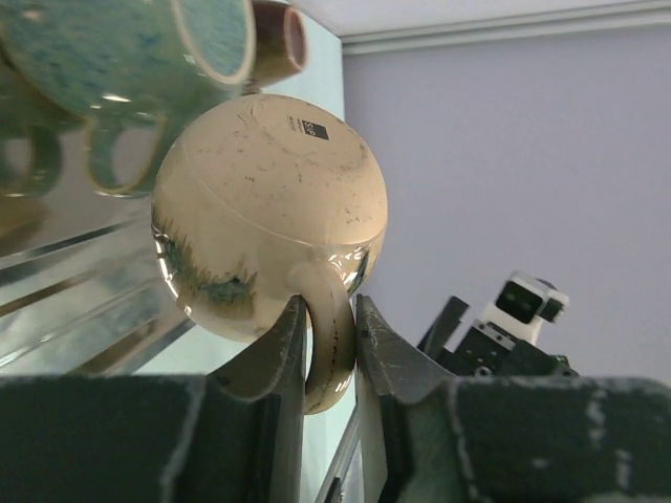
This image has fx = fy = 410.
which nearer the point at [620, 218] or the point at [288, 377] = The point at [288, 377].
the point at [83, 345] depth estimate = 22 cm.
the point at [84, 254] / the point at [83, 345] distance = 5 cm.
